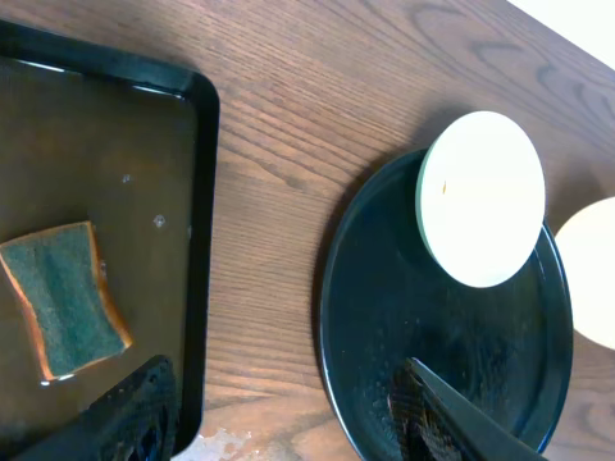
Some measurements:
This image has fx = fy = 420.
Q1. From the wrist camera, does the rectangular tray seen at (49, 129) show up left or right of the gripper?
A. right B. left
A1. B.

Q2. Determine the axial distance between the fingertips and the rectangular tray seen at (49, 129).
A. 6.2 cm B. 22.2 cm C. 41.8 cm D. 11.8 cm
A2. B.

